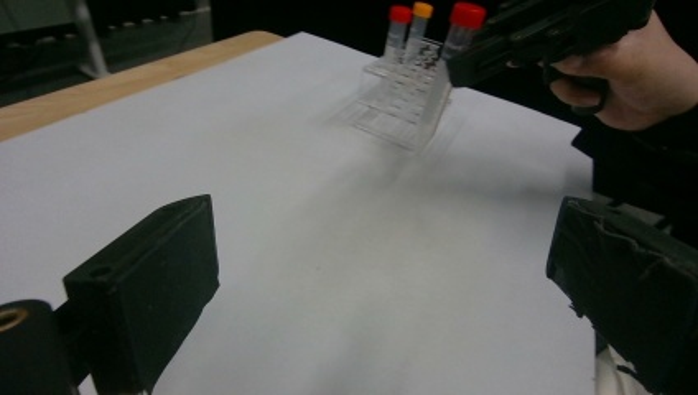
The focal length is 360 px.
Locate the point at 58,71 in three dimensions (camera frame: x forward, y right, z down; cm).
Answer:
(160.0, -131.1, -57.2)

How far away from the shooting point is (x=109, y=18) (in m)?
1.952

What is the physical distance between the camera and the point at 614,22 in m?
0.223

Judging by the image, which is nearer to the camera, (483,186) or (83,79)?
(483,186)

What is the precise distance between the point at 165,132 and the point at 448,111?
13.91 inches

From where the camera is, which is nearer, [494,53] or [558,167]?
[494,53]

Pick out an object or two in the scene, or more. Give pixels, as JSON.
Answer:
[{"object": "clear rack", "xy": [402, 102]}]

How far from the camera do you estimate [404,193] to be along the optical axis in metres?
0.345

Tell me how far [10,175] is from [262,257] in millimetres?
221

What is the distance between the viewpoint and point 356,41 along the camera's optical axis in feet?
3.692

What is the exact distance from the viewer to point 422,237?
30.4 centimetres

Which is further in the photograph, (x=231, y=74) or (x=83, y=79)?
(x=83, y=79)

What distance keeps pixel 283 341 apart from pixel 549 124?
1.570ft

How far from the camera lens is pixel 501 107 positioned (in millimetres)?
528

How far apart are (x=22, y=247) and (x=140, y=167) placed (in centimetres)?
10.5

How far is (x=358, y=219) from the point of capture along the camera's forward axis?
309mm

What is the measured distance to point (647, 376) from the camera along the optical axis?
64 millimetres

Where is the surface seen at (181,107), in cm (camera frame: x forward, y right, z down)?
(40.1, -18.8, -10.2)
